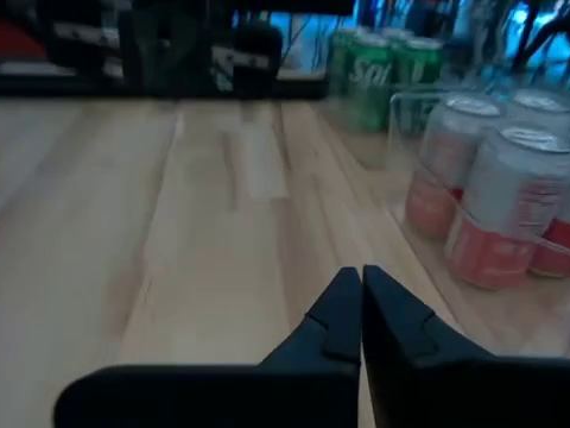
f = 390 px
Q: What's the z-distance of the point at (443, 212) from the camera?
Options: 8.7 inches | 13.1 inches
A: 13.1 inches
Q: In this picture, how far from the camera is the point at (6, 123)?
Options: 64.0 inches | 36.8 inches | 12.2 inches | 21.2 inches
A: 21.2 inches
Q: Of the point at (70, 203) and the point at (279, 36), which has the smaller depth?
Options: the point at (279, 36) | the point at (70, 203)
A: the point at (279, 36)
Q: Along the viewing direction, how far away is the point at (310, 176)?
Options: 25.5 inches | 17.8 inches
A: 17.8 inches
Q: Now find how far the point at (6, 123) is from the point at (443, 212).
Options: 129.2 inches | 22.3 inches | 71.9 inches | 40.0 inches
A: 22.3 inches
Q: From the camera, how far is the point at (264, 289)?
Options: 3.4 inches | 6.4 inches | 11.9 inches
A: 11.9 inches
